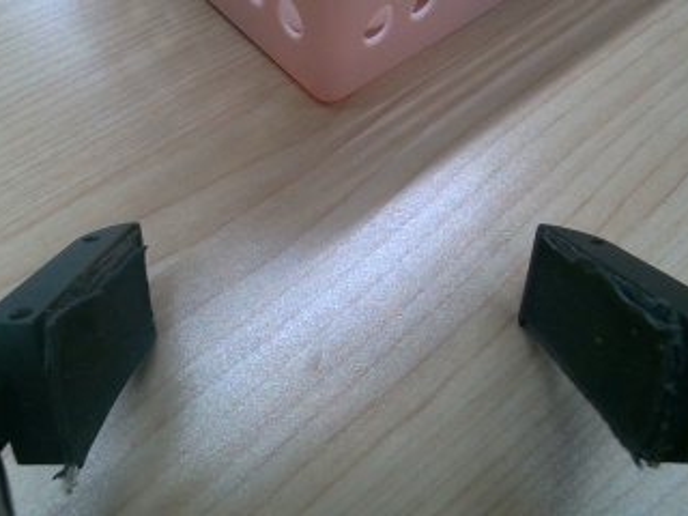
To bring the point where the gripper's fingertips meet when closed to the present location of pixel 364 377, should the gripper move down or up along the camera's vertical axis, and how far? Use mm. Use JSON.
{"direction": "down", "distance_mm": 24}

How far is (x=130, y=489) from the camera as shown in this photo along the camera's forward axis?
0.287ft

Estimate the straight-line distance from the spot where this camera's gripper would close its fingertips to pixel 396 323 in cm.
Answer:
1.7

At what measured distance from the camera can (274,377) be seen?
9.9cm

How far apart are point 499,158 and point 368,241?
45 mm

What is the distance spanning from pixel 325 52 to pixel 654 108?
0.318ft

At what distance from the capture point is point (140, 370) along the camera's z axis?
0.096 metres

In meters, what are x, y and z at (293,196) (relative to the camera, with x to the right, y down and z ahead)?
(-0.013, -0.015, 0.118)

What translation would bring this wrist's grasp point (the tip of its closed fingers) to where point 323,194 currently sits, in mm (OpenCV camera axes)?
(-6, -18, 7)

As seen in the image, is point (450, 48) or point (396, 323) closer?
point (396, 323)

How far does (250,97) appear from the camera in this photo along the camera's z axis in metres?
0.130

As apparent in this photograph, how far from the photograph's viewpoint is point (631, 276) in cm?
7.4

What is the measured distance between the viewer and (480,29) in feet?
0.489

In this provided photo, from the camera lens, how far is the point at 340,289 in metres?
0.109

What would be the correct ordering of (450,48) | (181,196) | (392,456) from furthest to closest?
(450,48), (181,196), (392,456)

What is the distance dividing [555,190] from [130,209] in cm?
10.9

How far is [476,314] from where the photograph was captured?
0.358 feet

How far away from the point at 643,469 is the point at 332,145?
0.101 m

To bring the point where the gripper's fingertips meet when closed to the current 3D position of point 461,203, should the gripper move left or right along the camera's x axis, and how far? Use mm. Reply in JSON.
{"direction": "right", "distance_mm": 28}

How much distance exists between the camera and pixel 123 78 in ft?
0.425

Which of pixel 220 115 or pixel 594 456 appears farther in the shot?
pixel 220 115

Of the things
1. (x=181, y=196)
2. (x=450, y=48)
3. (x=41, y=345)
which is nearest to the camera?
(x=41, y=345)

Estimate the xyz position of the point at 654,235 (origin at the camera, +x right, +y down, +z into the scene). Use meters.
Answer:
(0.077, -0.006, 0.123)

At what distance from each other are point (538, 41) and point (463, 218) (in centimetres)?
7.0

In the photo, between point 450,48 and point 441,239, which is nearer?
point 441,239

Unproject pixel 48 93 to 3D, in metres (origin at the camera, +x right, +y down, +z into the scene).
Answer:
(-0.084, -0.047, 0.125)
